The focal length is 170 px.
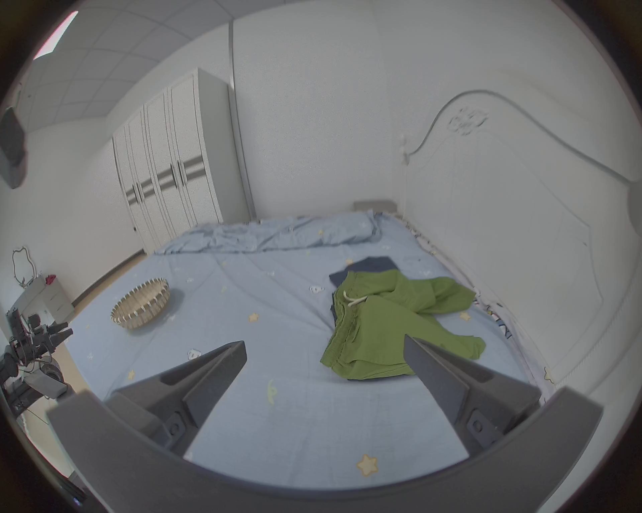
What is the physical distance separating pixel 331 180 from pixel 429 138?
112.8 centimetres

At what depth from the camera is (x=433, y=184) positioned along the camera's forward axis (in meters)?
0.701

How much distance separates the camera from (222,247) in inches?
37.41

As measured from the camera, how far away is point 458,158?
47.3cm

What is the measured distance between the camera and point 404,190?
1109 millimetres

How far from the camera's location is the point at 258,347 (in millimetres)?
386

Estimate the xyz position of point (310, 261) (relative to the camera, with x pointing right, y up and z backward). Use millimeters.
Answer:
(-42, -20, -741)

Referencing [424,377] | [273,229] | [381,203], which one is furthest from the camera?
[381,203]

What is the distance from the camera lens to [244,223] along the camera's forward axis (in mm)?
1357

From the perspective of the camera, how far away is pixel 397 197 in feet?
4.925

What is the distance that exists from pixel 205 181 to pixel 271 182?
26.82 inches

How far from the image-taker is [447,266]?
585mm

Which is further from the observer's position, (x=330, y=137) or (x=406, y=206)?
(x=330, y=137)

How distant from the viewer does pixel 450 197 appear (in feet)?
1.896

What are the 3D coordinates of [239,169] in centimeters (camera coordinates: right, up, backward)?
(-88.2, 95.7, -167.6)

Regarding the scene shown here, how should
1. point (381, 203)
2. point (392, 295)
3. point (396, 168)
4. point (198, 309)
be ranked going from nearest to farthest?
point (392, 295), point (198, 309), point (396, 168), point (381, 203)

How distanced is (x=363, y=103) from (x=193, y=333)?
2.052 metres

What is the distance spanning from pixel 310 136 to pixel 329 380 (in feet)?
6.122

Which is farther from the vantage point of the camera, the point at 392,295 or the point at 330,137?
the point at 330,137

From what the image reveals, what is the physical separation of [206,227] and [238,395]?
4.448 feet

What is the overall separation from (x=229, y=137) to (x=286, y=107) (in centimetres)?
64.6

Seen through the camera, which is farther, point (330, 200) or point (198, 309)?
point (330, 200)

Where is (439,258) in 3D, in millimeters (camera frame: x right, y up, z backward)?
(504, -8, -643)
